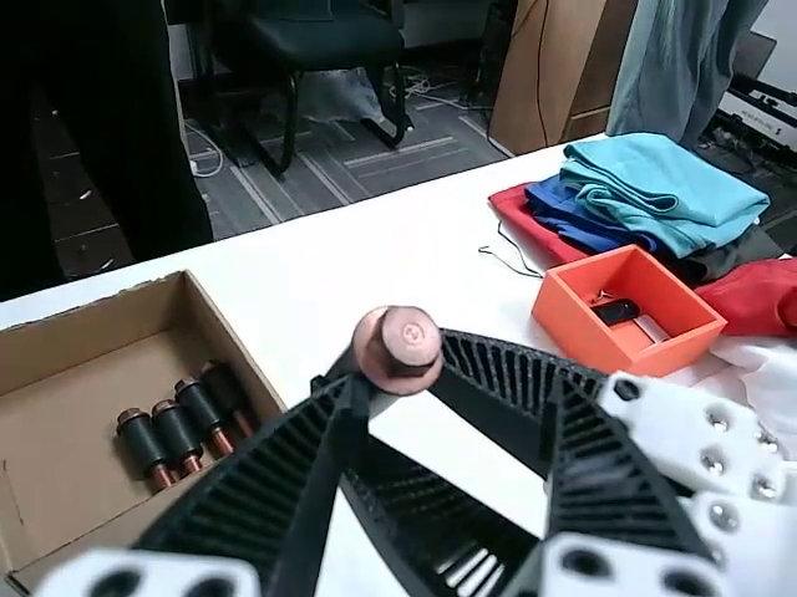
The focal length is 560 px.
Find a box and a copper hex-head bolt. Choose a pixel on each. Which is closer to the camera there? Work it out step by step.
Box: pixel (624, 273), depth ≈ 50.3 cm
Copper hex-head bolt: pixel (396, 342), depth ≈ 11.9 cm
Compare the depths: 11.9 < 50.3
Closer: copper hex-head bolt
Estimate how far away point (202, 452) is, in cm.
36.1
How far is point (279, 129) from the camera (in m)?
2.177
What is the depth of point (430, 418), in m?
0.405
